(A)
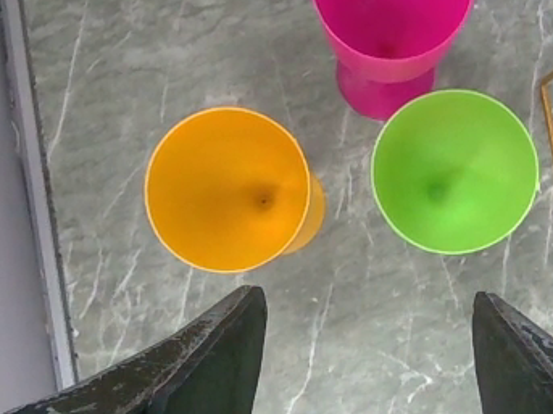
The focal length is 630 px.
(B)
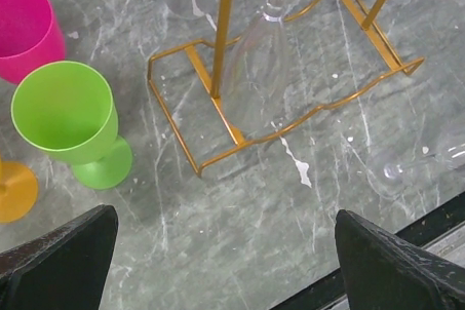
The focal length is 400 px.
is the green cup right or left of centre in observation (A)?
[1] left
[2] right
2

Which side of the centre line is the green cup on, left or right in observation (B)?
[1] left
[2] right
1

